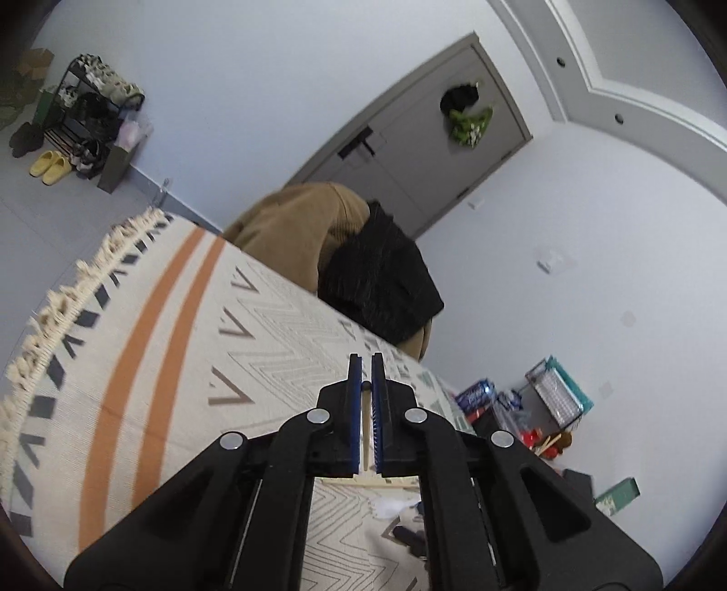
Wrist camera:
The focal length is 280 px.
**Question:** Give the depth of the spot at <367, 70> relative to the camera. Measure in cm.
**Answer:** around 115 centimeters

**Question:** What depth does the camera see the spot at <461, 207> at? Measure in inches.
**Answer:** around 69 inches

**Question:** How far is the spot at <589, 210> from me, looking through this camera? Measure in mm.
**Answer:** around 1048 millimeters

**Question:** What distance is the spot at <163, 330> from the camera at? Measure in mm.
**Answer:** around 190 millimeters

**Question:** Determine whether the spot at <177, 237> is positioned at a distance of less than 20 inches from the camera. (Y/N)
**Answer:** Y

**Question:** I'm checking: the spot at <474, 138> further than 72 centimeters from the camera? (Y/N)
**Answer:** Y

